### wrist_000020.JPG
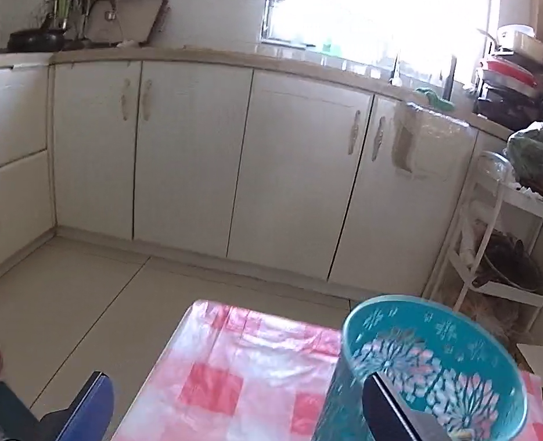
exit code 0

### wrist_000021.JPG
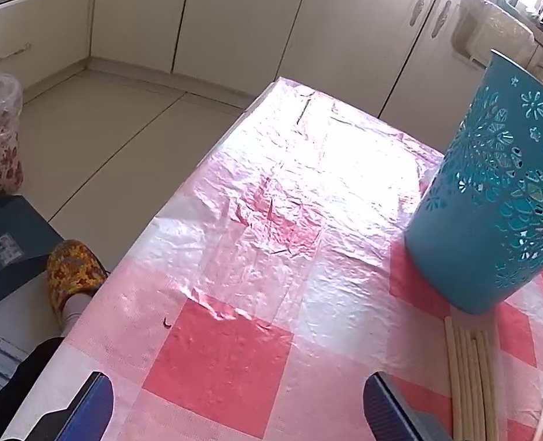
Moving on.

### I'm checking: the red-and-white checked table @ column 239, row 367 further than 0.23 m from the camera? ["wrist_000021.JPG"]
No.

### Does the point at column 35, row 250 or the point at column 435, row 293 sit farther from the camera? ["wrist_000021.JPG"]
From the camera's viewpoint, the farther of the point at column 35, row 250 and the point at column 435, row 293 is the point at column 35, row 250.

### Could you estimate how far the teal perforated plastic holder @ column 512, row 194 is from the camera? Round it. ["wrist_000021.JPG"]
The camera is separated from the teal perforated plastic holder @ column 512, row 194 by 0.17 m.

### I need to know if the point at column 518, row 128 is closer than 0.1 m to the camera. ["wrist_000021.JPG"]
No.

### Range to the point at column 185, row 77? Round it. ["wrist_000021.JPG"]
The point at column 185, row 77 has a depth from the camera of 1.20 m.

